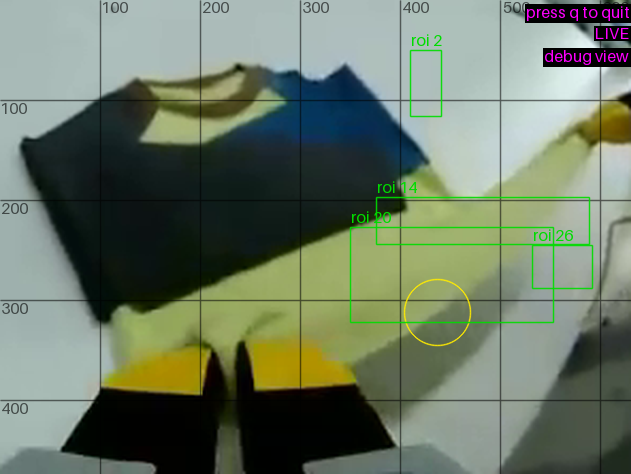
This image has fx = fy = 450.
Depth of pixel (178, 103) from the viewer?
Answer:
37.2 centimetres
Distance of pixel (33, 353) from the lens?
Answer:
21.7 centimetres
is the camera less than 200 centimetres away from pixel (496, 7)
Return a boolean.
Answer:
true
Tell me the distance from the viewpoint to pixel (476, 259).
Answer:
22.6 centimetres
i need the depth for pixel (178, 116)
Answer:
36.2 centimetres
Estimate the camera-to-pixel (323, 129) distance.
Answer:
43.1 centimetres
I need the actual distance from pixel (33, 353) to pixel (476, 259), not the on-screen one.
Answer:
24.5 centimetres
